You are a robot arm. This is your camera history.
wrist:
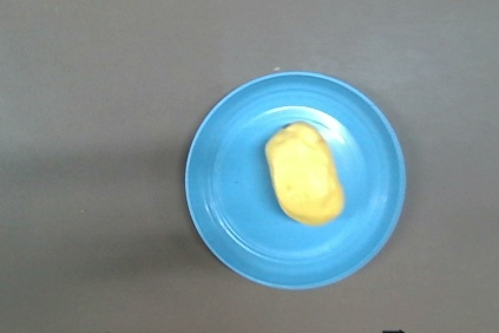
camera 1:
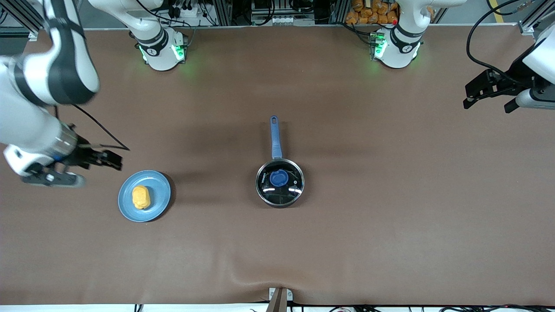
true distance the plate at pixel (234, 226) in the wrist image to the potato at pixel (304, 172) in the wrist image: 94 mm.
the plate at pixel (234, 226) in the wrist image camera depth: 428 mm.
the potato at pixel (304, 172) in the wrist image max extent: 89 mm.
